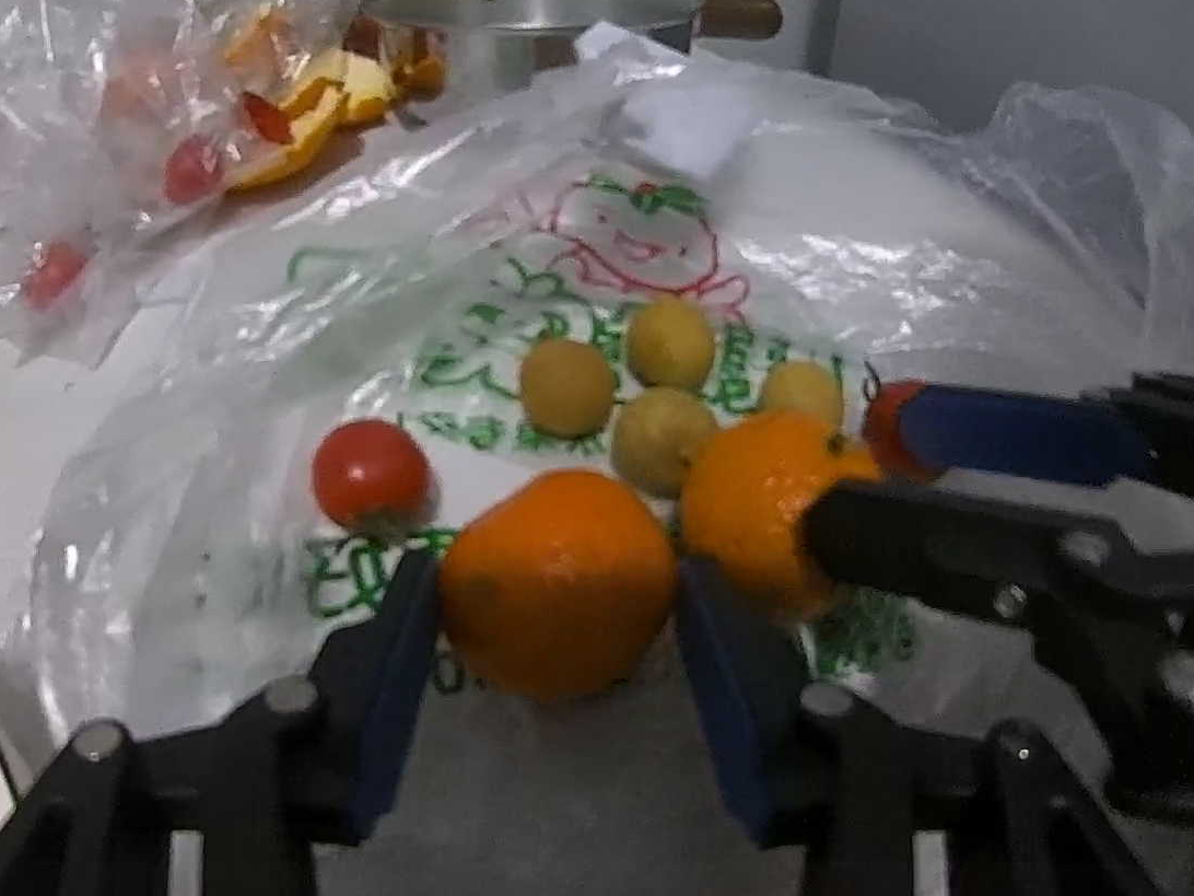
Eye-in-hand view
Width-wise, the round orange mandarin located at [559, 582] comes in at 1.7 inches.
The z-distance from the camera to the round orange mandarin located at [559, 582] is 4.2 inches.
